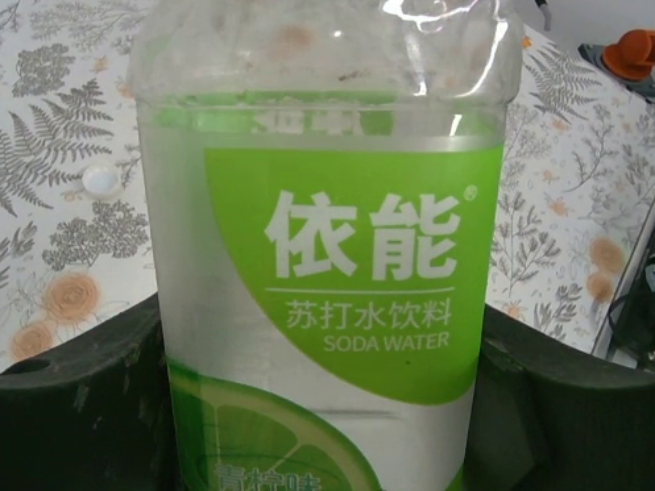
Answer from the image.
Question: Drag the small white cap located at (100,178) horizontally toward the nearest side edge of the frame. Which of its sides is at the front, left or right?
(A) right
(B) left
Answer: (B) left

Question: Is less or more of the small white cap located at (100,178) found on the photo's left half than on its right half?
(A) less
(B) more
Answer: (B) more

